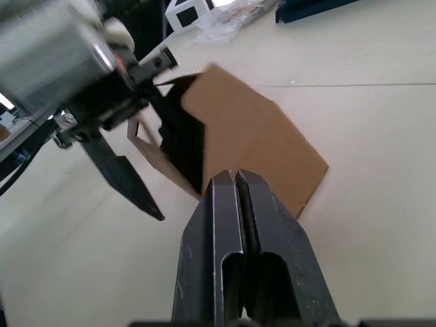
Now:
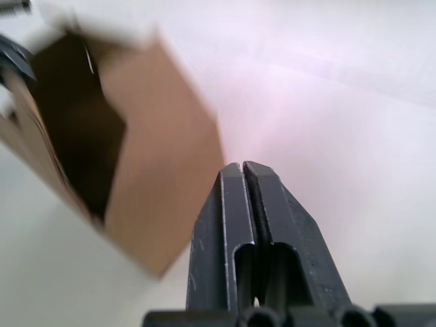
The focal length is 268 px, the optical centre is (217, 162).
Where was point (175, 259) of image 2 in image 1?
hidden
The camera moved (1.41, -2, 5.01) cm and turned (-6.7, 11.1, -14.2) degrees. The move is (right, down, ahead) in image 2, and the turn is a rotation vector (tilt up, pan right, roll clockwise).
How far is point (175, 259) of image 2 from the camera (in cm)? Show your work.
In image 1: hidden, so can't triangulate
Depth by eye ≈ 16.4 cm
